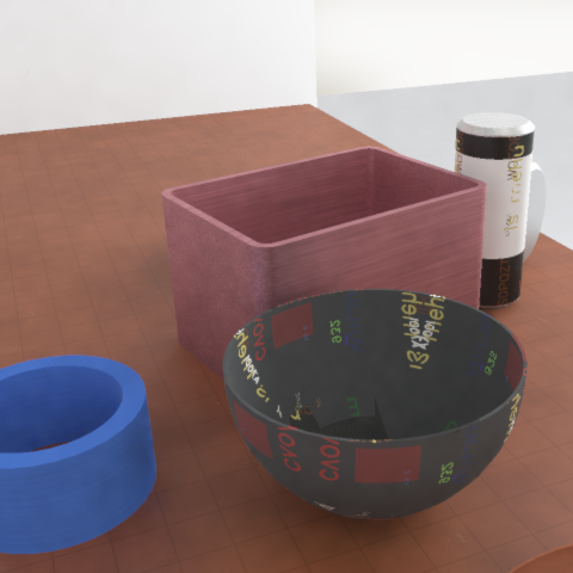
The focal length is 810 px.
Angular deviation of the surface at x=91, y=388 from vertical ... 0 deg
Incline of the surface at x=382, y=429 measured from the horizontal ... 40 deg
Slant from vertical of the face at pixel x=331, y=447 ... 2 deg
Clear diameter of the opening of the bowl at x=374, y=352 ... 13.8cm
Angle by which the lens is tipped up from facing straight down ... 65 deg
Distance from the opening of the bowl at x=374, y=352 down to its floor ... 7.4cm
